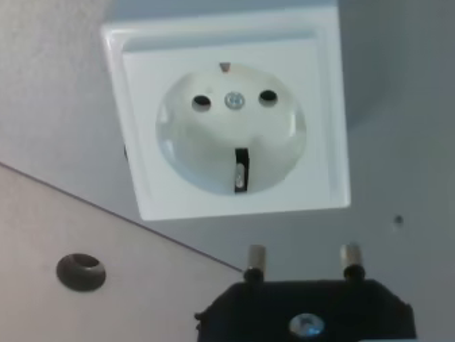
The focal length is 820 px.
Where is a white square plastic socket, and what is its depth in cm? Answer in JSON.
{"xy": [223, 49], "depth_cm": 20.8}
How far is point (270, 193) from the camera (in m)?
0.226
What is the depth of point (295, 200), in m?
0.228
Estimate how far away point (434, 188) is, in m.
0.284
